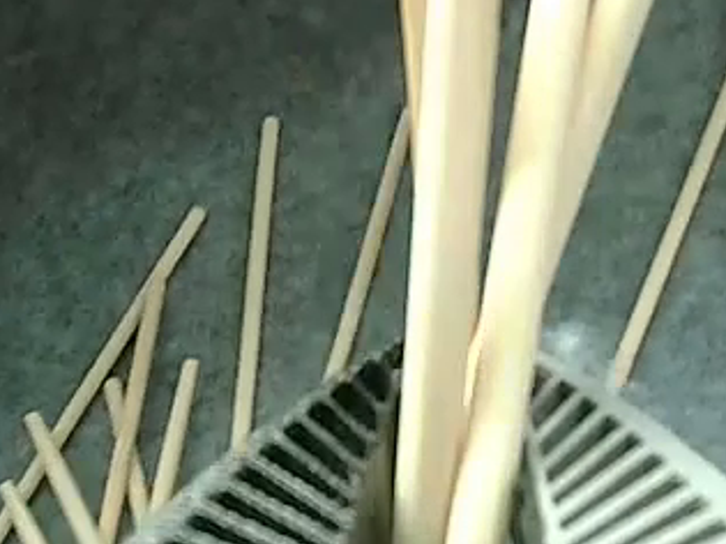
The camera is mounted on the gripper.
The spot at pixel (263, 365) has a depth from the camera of 367 mm.
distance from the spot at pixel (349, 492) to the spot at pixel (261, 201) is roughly 279 mm
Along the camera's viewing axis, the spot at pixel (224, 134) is 391 mm out.
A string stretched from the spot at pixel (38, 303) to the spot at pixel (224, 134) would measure 87 mm.
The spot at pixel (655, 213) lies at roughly 340 mm from the camera.
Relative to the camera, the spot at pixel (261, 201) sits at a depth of 379 mm.
